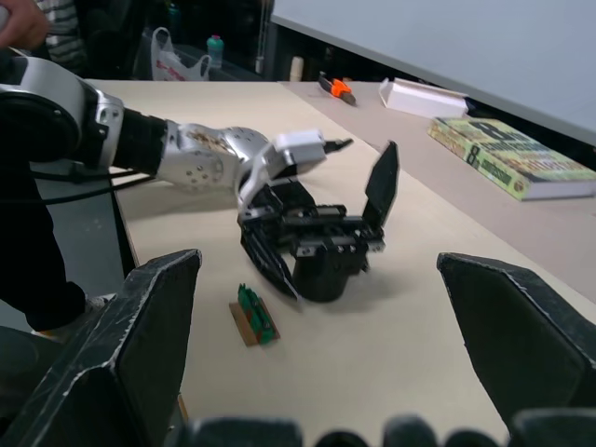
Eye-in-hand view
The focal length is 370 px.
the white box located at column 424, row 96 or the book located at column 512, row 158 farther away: white box
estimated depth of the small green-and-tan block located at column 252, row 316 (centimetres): 26.5
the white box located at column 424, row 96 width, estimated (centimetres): 7.1
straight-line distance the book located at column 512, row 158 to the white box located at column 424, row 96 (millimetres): 272
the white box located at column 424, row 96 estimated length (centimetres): 19.3
